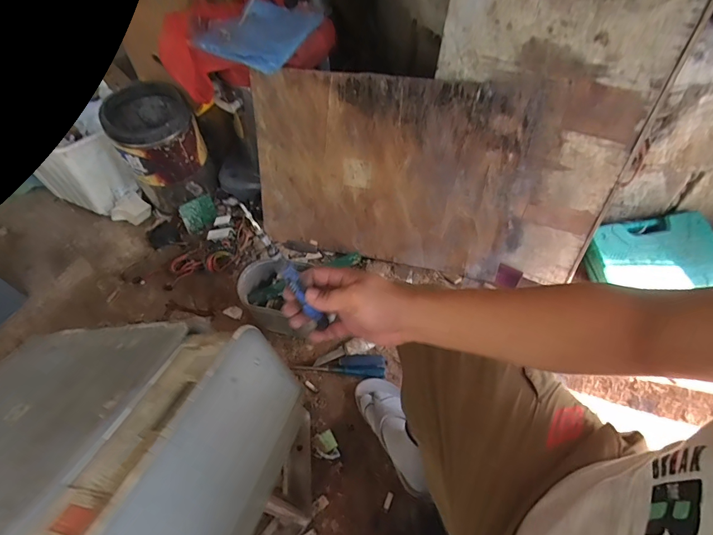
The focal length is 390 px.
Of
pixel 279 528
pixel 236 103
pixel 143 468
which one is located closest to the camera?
pixel 143 468

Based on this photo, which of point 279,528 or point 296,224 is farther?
point 296,224

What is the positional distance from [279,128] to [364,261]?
453 millimetres

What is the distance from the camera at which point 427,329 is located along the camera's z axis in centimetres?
37.9

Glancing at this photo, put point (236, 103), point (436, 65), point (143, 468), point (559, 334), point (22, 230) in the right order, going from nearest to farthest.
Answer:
1. point (143, 468)
2. point (559, 334)
3. point (436, 65)
4. point (236, 103)
5. point (22, 230)

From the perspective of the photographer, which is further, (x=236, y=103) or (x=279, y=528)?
(x=236, y=103)

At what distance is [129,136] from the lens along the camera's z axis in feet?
3.46

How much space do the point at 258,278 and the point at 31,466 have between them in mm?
787

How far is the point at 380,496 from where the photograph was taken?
820 millimetres

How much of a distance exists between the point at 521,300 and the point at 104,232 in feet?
4.58

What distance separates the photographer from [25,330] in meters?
1.08

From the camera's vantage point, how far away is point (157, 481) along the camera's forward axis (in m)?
0.28

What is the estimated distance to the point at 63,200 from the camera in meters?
1.39

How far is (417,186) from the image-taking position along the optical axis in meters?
1.04

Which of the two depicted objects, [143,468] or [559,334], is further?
[559,334]

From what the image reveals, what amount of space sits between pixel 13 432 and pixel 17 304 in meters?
0.99

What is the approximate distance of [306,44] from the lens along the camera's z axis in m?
1.07

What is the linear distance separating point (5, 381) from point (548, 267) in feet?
3.56

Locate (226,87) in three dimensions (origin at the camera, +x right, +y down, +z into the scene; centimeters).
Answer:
(-38.8, -53.6, 115.0)

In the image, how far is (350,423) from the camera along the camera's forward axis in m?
0.91

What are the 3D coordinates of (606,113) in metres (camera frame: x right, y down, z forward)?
(0.524, -0.323, 0.810)

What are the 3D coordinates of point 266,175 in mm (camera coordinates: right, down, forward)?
(-270, -275, 1158)

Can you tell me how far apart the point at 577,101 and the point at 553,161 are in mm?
129
